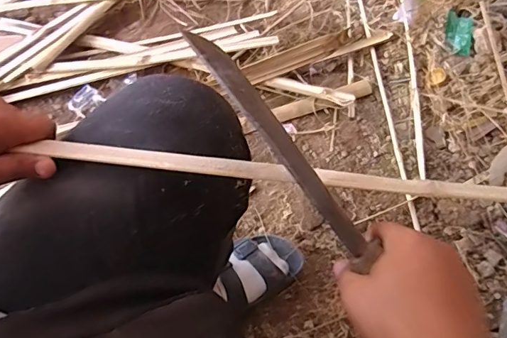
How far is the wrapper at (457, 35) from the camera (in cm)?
96.9
